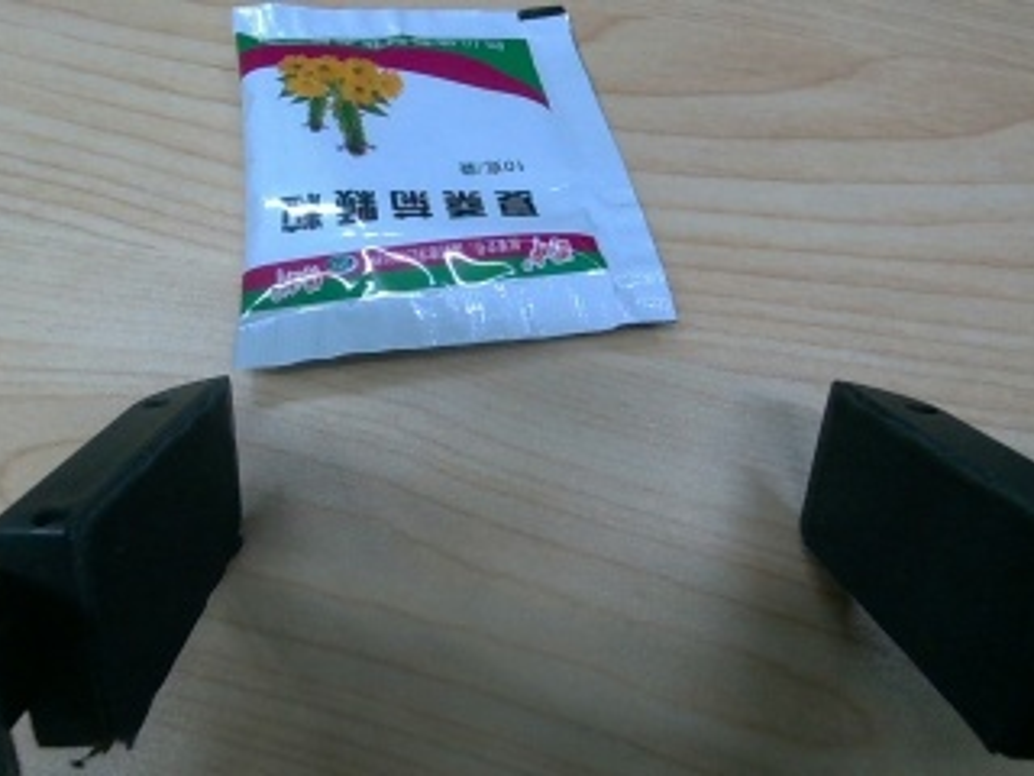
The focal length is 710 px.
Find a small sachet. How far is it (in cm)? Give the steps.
Location: (434, 182)
Edges: (248, 187), (614, 149)
Apparent span = sqrt((614 - 248)**2 + (187 - 149)**2) = 368 px
True span ~ 6.7 cm
Distance = focal length * true span / apparent span = 710 * 6.7 / 368 = 12.9 cm
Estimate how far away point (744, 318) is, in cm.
11.8
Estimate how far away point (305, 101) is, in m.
0.128
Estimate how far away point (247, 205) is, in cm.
12.1
